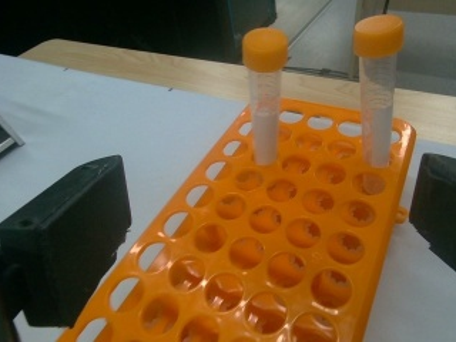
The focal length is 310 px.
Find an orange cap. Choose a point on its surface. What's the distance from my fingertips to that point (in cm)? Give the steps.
Where the fingertips would meet: pixel (271, 194), depth ≈ 11.2 cm
Orange cap: pixel (379, 30), depth ≈ 13.5 cm
Forward = object depth − fingertip depth = 13.5 − 11.2 = 2.3 cm
Right of the fingertips ≈ 4.9 cm
Down from the fingertips ≈ -7.0 cm
Distance = √(forward² + right² + down²) = √(2.3² + 4.9² + (-7.0)²) = 8.8 cm
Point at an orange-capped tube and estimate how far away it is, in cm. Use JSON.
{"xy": [265, 40], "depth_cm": 14.1}
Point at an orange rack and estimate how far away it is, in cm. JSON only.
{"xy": [251, 267], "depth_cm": 15.8}
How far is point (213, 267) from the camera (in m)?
0.159
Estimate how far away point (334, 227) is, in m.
0.165
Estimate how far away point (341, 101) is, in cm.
34.3
